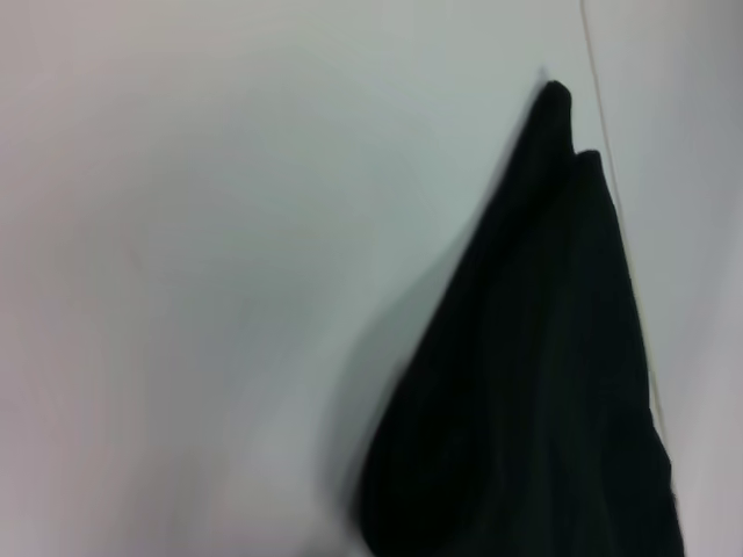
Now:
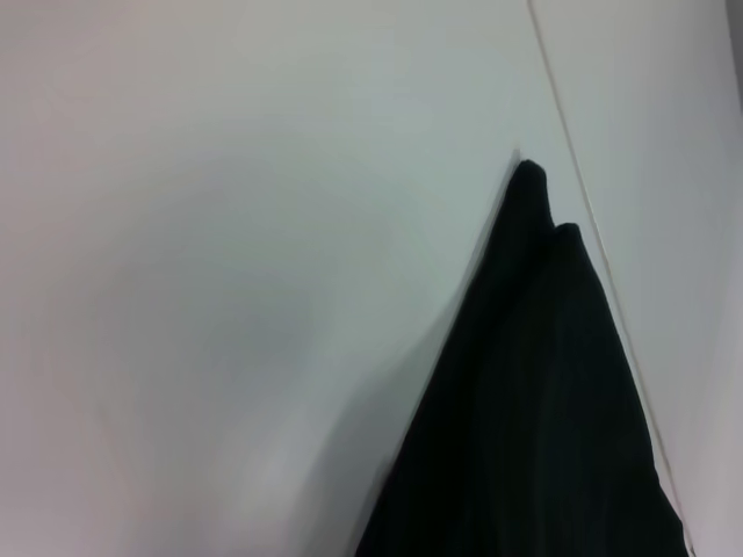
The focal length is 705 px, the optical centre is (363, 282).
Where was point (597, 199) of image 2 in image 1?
[616, 134]
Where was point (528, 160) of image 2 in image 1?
[555, 81]
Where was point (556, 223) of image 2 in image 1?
[577, 151]
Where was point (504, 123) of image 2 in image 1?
[532, 39]
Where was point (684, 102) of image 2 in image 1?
[707, 48]
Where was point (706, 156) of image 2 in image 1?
[723, 107]
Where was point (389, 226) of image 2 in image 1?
[411, 130]
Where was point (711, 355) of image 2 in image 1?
[710, 310]
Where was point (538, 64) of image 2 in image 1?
out of view
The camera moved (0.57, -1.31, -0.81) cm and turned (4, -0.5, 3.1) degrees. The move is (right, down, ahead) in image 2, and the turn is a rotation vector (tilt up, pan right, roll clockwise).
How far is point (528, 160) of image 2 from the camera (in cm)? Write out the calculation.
Same point in image 1: (555, 81)
Lens distortion: small
With the camera's turn undone = (555, 81) rotated by (-4, 0.5, -3.1) degrees = (548, 123)
Parallax in y = 123 − 160 = -37 px
Pixels from centre = 123 − 282 = -159 px
Depth = (focal length × move down − pixels from centre × move ahead) / parallax = (705 × (-1.31) − (-159) × (-0.81)) / (-37) = (-923.55 − 128.79) / (-37) = -1052.34 / (-37) = 28.4 cm
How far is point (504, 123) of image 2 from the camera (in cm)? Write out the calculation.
Same point in image 1: (532, 39)
Lens distortion: small
With the camera's turn undone = (532, 39) rotated by (-4, 0.5, -3.1) degrees = (523, 84)
Parallax in y = 84 − 123 = -39 px
Pixels from centre = 84 − 282 = -198 px
Depth = (focal length × move down − pixels from centre × move ahead) / parallax = (705 × (-1.31) − (-198) × (-0.81)) / (-39) = (-923.55 − 160.38) / (-39) = -1083.93 / (-39) = 27.8 cm
